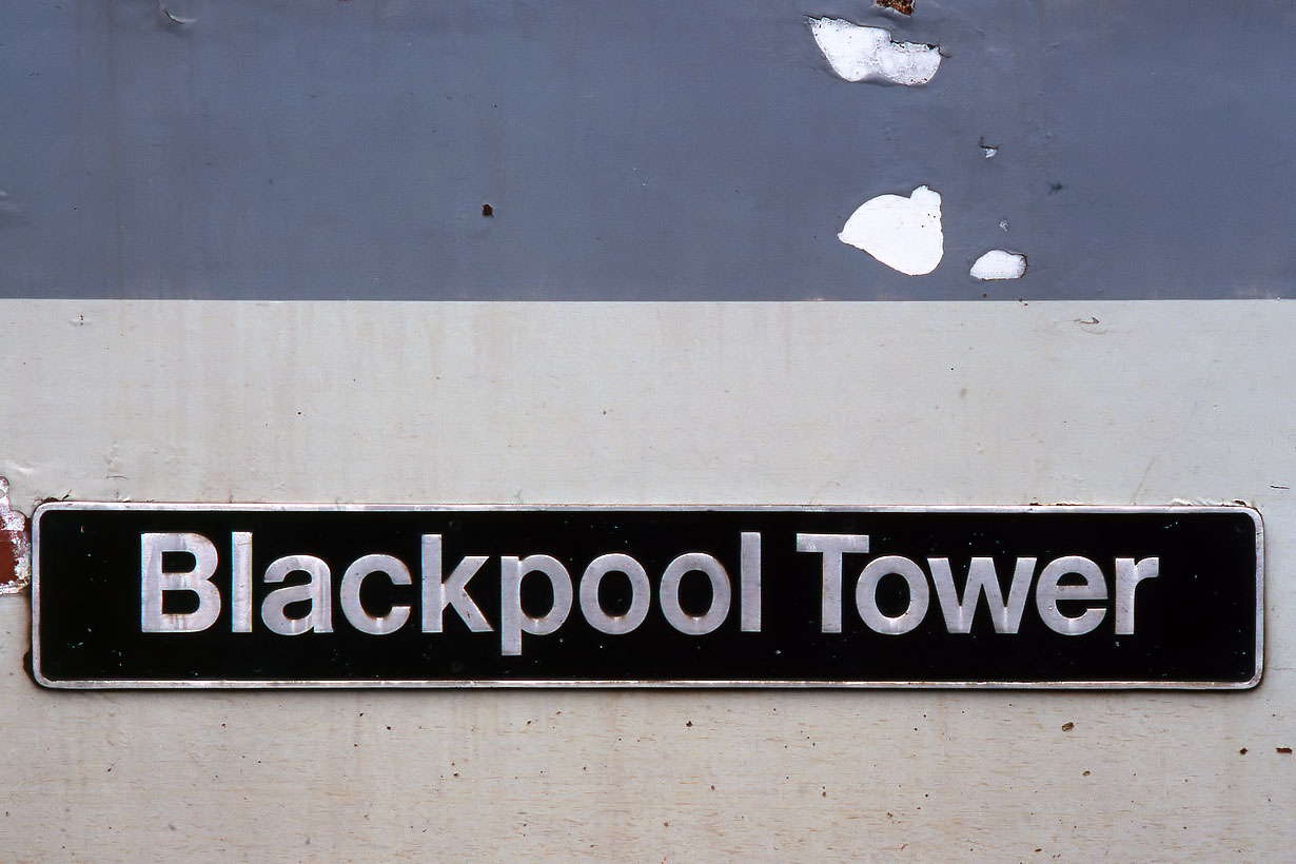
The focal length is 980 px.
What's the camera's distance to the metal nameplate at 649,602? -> About 1.29 meters
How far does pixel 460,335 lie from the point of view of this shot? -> About 1.28 meters
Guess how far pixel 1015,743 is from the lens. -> About 1.29 meters
